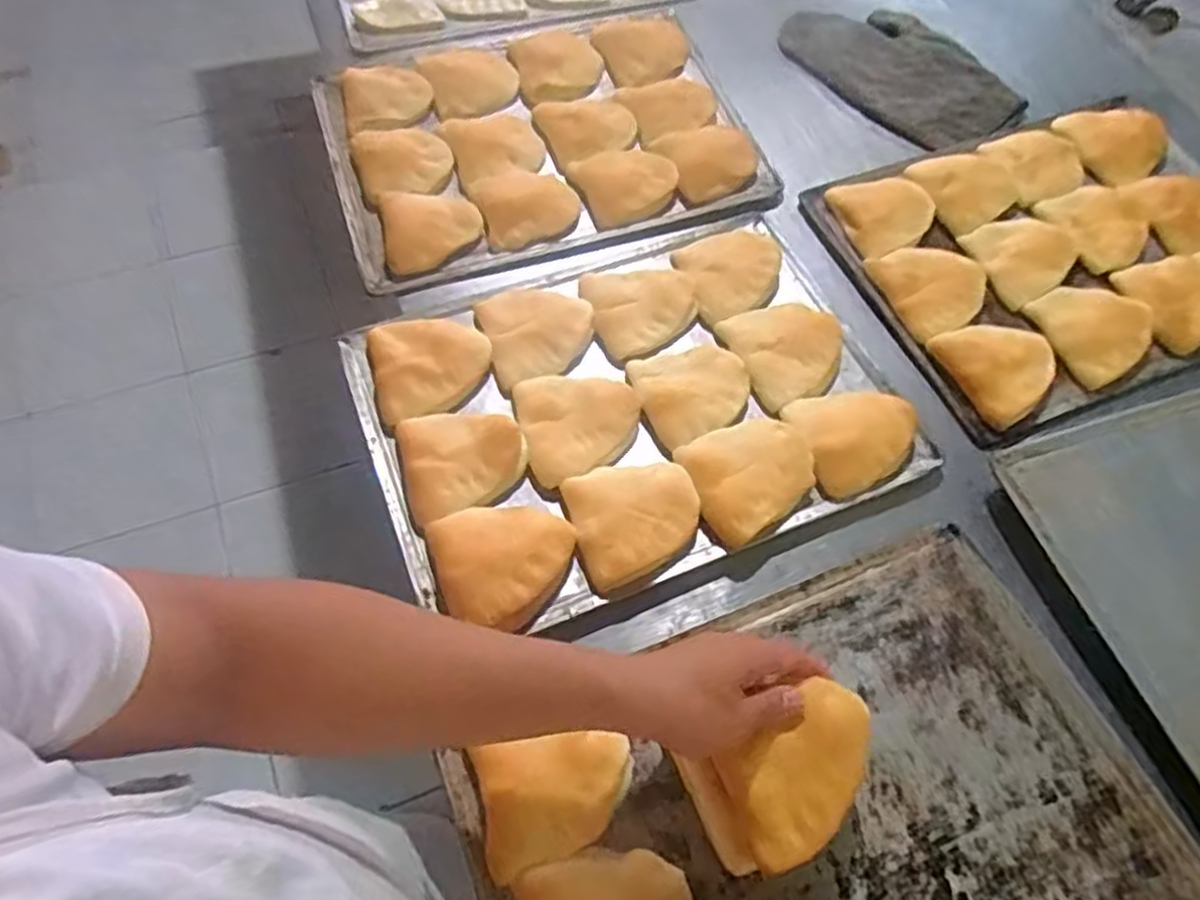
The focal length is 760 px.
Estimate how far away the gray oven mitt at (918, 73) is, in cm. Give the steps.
Endpoints: (798, 12), (996, 134)
True span ≈ 27.3 cm
Span in the image = √((996 − 798)² + (134 − 12)²) = 233 px
Depth = focal length × true span / span in the image = 760 × 27.3 / 233 = 89.0 cm
